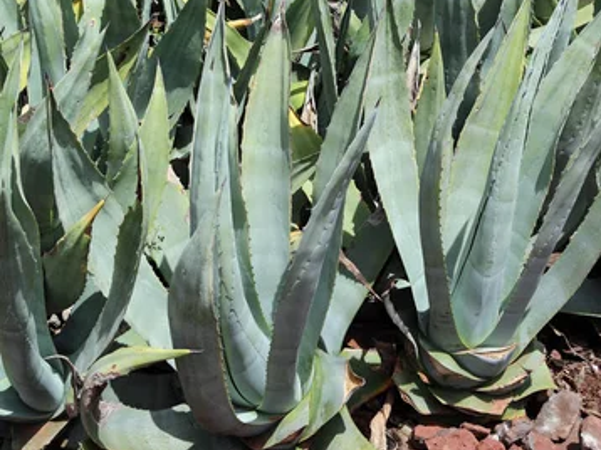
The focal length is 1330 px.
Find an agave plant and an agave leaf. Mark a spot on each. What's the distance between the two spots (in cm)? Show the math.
Agave plant: at (257, 287), depth: about 246.1 cm
Agave leaf: at (433, 207), depth: about 236.8 cm
Difference in the image plane: about 35.7 cm
Depth difference = 246.1 - 236.8 = 9.3 cm
Total distance = sqrt(difference in the image plane^2 + depth difference^2) = sqrt(35.7^2 + 9.3^2) = 36.9 cm
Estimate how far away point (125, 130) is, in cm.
266.2
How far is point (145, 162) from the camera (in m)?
2.59
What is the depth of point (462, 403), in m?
2.53
